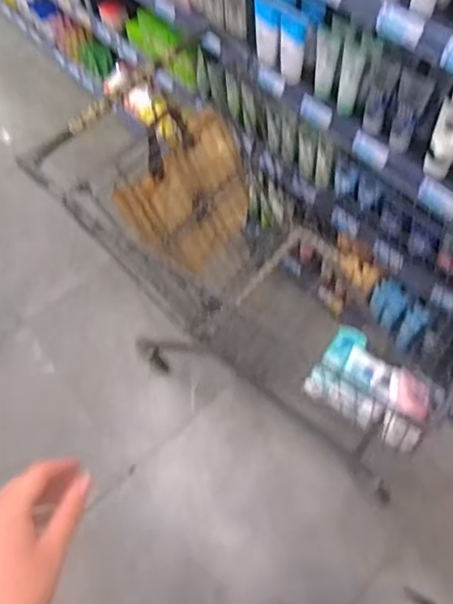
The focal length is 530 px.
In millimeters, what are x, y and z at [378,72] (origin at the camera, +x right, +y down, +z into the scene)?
(293, -440, 950)

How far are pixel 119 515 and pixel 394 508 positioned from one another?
27.57 inches

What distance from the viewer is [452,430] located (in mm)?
1379

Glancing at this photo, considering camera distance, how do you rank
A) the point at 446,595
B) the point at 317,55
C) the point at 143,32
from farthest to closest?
the point at 143,32 → the point at 446,595 → the point at 317,55

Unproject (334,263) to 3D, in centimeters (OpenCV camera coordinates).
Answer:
(28.0, -10.3, 135.3)

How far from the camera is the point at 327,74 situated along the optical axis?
1.052 metres

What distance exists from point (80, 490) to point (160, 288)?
673 millimetres

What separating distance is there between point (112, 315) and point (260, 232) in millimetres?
546

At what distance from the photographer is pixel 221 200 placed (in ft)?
3.805

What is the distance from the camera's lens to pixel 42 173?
90.4cm

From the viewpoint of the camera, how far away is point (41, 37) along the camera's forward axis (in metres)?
2.212

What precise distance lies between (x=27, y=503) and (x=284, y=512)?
3.722 ft

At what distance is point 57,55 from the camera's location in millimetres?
2161

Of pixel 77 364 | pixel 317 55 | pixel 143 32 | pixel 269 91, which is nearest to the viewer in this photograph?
pixel 317 55

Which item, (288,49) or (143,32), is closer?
(288,49)

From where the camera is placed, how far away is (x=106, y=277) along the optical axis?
176.4 cm

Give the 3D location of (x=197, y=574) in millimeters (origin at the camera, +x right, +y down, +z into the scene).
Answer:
(-69, 667, 1420)

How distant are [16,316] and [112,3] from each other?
3.548 feet

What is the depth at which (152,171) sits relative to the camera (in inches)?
40.83

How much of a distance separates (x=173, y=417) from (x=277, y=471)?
1.070 feet

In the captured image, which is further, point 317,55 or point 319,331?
point 319,331

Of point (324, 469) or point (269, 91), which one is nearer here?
point (269, 91)

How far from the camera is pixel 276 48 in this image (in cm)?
110.6
